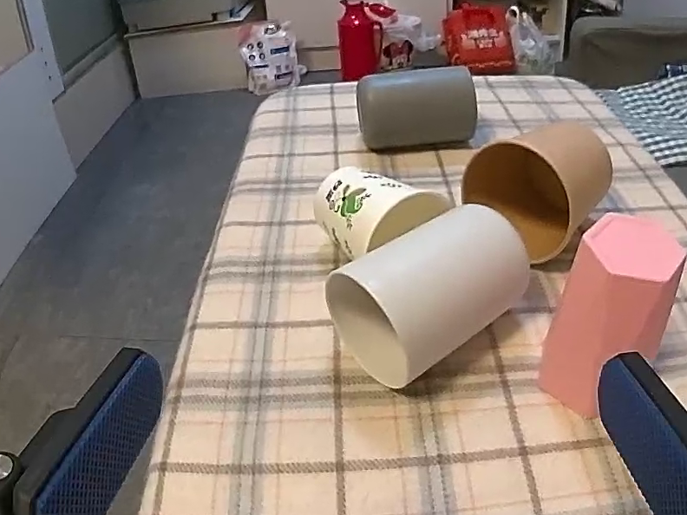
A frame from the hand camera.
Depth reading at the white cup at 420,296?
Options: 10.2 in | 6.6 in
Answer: 10.2 in
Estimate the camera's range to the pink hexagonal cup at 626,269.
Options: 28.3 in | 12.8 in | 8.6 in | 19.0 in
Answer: 8.6 in
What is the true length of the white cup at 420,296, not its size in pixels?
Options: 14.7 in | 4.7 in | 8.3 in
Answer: 4.7 in
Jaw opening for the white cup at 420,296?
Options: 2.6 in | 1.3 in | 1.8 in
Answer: 2.6 in
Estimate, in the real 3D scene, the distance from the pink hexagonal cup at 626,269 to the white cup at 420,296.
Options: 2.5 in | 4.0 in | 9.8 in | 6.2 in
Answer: 4.0 in
